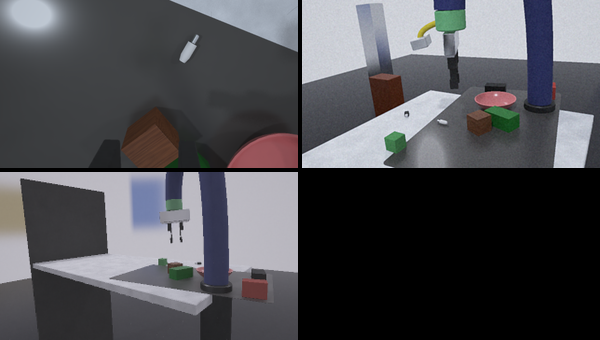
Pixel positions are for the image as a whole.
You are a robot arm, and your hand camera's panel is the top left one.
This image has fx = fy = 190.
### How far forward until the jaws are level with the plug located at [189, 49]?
11.5 centimeters

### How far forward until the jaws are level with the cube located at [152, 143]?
7.9 centimeters

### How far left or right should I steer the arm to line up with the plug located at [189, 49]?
3.3 centimeters right

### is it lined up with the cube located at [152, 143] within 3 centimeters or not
No

